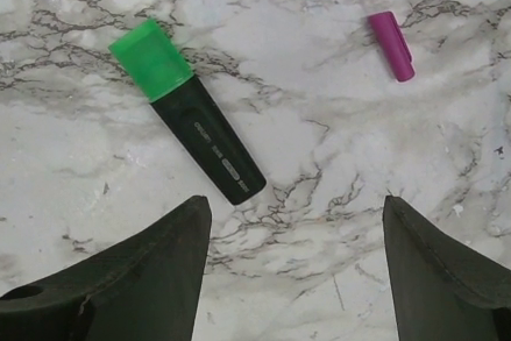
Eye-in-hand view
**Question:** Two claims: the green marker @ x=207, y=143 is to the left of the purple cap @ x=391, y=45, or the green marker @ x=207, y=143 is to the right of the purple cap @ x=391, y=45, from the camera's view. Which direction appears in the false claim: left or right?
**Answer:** Right.

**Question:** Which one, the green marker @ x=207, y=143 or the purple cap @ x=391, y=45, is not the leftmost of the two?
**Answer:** The purple cap.

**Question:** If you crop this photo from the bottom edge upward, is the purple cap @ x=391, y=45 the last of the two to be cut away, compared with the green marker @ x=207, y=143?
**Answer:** Yes.

